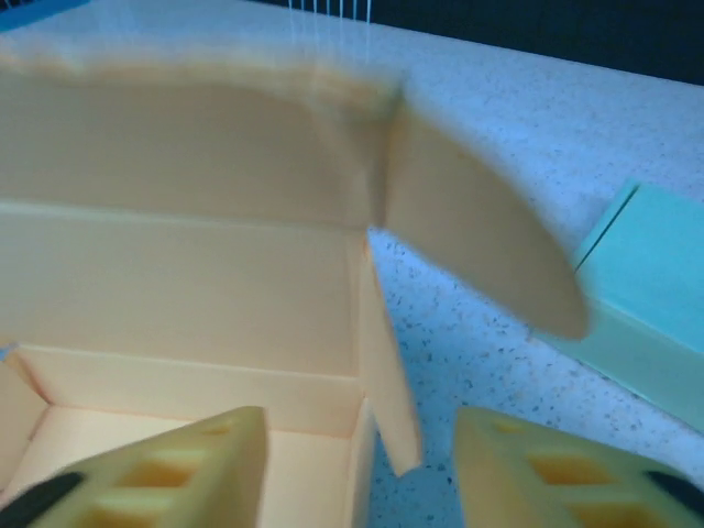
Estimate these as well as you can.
Q1. I need to point straight at the paper box located at (187, 297). How much left/right, how much up/down? Reply in plain English.
A1. The gripper is lined up with the paper box located at (187, 297) once it moves 5.0 cm to the left and 0.9 cm up.

